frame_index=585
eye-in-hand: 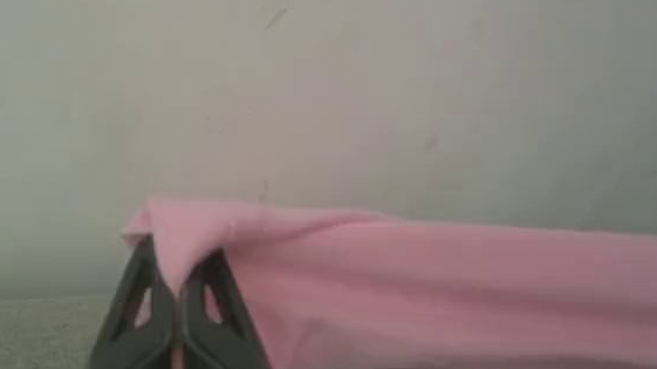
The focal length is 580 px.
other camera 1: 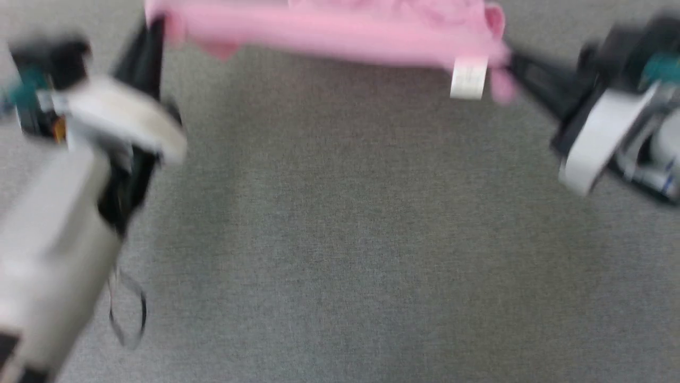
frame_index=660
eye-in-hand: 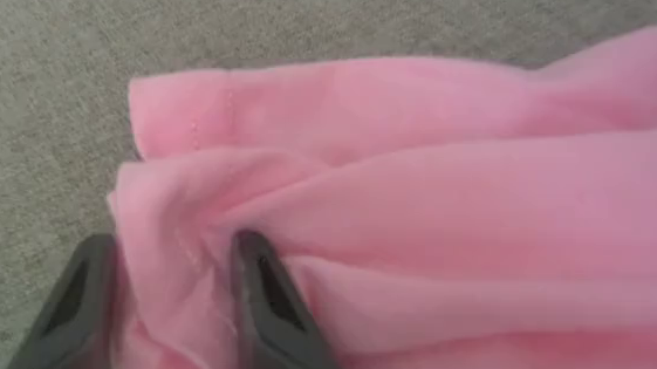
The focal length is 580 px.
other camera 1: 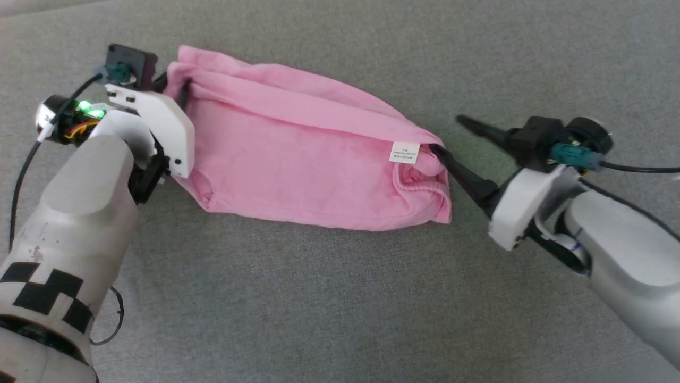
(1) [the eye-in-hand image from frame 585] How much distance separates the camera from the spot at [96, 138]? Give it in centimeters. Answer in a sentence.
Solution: The range from the camera to the spot at [96, 138] is 32.8 cm.
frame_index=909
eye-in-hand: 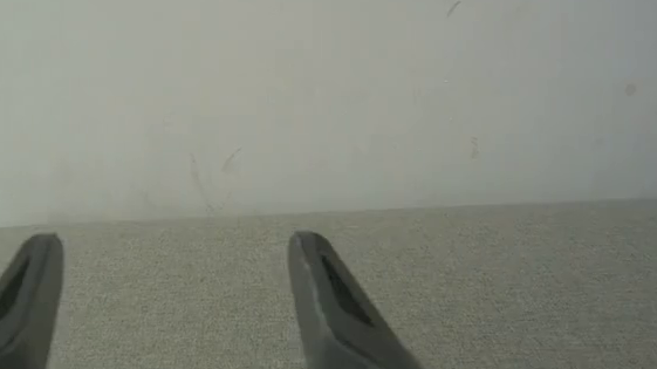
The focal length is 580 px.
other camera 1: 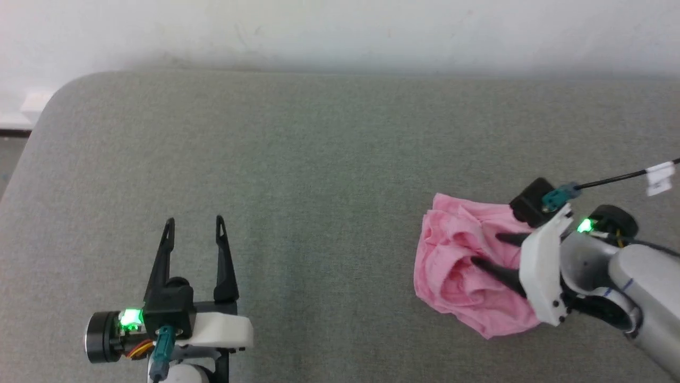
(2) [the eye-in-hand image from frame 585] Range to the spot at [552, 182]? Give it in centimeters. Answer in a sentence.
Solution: Measured from the camera, the spot at [552, 182] is 50.4 cm away.
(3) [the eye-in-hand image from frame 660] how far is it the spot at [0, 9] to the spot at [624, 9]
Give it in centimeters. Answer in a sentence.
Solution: The spot at [624, 9] lies at a distance from the spot at [0, 9] of about 16.6 cm.
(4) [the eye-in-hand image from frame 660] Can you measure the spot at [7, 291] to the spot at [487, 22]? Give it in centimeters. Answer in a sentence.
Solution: The distance separating the spot at [7, 291] and the spot at [487, 22] is roughly 12.5 cm.
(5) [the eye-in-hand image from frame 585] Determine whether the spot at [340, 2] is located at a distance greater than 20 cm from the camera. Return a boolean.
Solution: True
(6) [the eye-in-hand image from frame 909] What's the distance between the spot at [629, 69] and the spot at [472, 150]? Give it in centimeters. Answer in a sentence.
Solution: The distance from the spot at [629, 69] to the spot at [472, 150] is 13.8 cm.
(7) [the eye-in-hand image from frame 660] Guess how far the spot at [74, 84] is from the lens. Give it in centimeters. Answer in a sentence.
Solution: The spot at [74, 84] lies at roughly 12.8 cm from the camera.
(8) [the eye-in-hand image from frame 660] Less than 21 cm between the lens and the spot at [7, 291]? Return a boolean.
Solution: True
